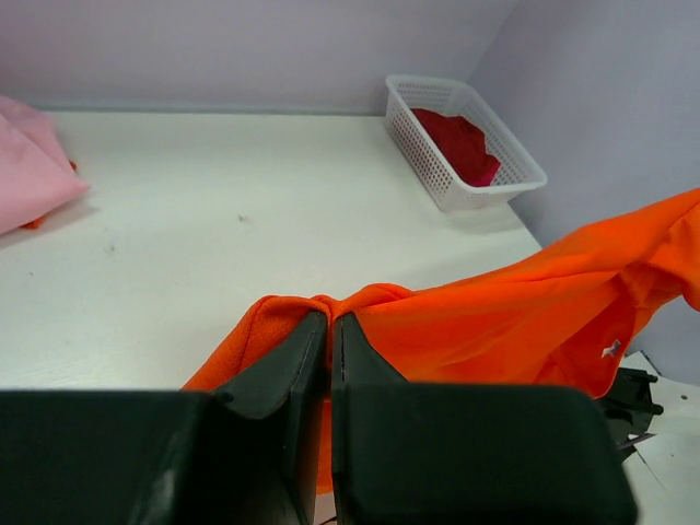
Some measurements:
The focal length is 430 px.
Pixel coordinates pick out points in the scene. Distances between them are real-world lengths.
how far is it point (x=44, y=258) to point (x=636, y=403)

About 30.5 in.

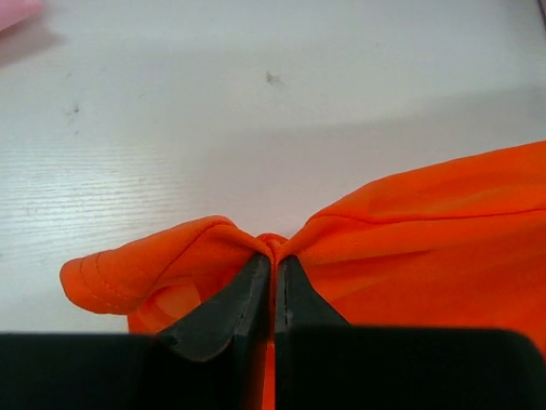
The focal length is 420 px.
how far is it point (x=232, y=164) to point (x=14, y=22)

About 8.6 in.

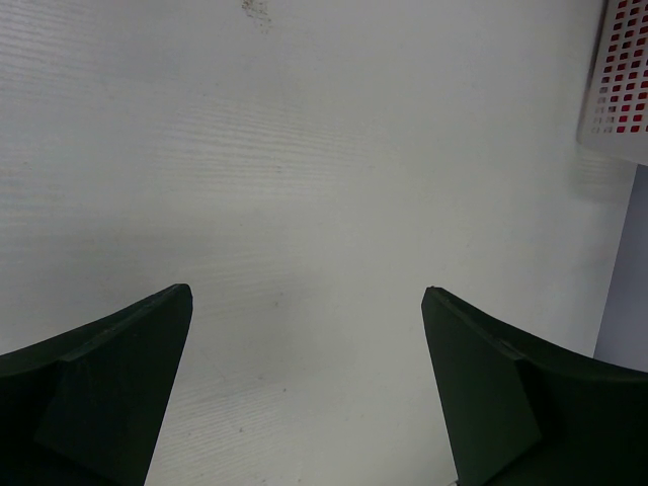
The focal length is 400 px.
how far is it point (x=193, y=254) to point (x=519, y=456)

About 7.4 in.

